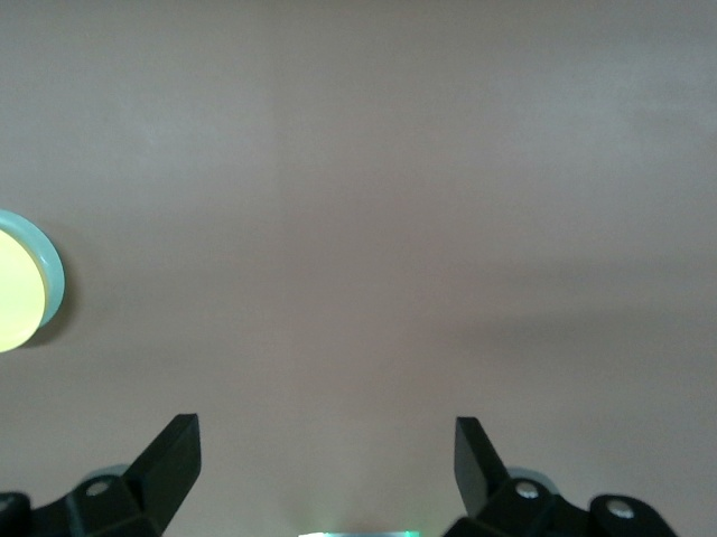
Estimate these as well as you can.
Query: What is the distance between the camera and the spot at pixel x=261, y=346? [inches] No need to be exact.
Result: Approximately 25 in
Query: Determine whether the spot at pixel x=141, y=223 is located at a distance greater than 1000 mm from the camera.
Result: Nope
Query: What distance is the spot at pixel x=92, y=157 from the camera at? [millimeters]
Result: Approximately 576 mm
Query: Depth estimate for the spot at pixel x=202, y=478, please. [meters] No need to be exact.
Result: Approximately 0.67 m
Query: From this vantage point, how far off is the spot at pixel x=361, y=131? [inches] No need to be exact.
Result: Approximately 22 in
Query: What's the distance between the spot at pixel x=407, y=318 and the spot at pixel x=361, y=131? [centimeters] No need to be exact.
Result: Approximately 26 cm
